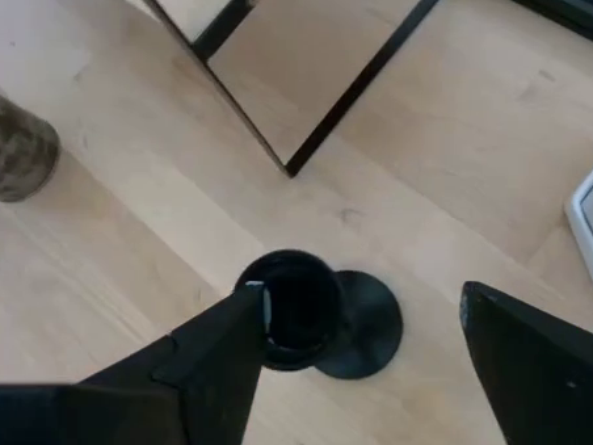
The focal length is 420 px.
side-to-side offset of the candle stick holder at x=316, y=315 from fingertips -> left by 1.2 cm
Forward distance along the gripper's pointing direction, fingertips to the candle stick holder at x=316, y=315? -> 0.7 cm
